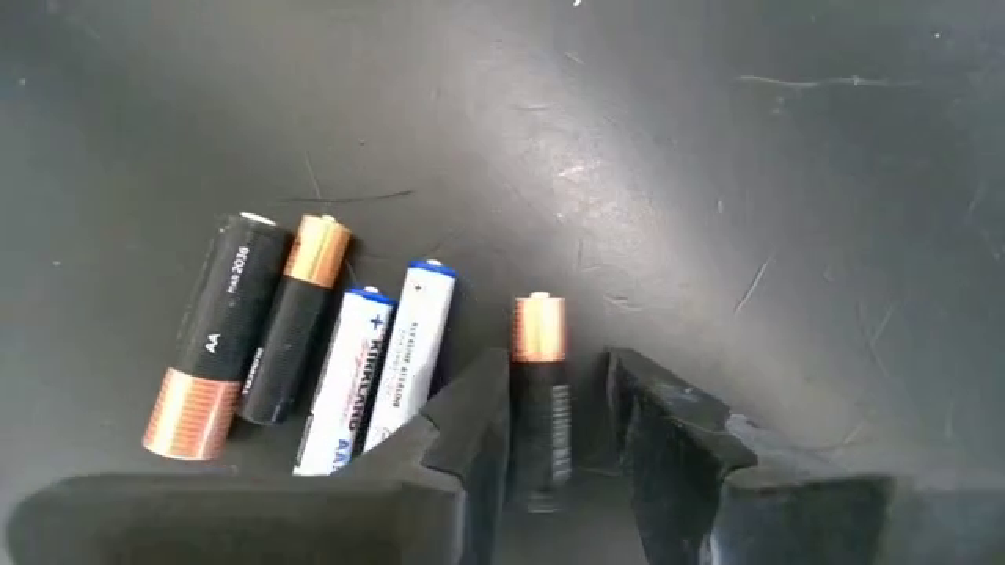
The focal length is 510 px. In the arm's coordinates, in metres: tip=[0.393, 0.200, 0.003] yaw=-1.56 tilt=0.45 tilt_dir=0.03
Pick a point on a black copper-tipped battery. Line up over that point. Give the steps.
Black copper-tipped battery: pixel (539, 385)
Going straight down, the gripper lands at: (557, 371)
Gap right in the image ~ -0.004 m
Gap up in the image ~ -0.003 m
Image right, in the arm's axes = (cos(yaw), sin(yaw)) = (cos(-1.56), sin(-1.56)) = (0.011, -1.000)
Image up, in the arm's axes = (-sin(yaw), cos(yaw)) = (1.000, 0.011)
Move = gap right * image right + gap up * image up = -0.004 * (0.011, -1.000) + (-0.003) * (1.000, 0.011) = (-0.003, 0.004) m
New position = tip + move = (0.393, 0.200) + (-0.003, 0.004) = (0.390, 0.204) m
Length of the move = sqrt((-0.003)**2 + 0.004**2) = 0.005 m
Lined up before the move (within 0.02 m)? 0.005 < 0.02, so yes
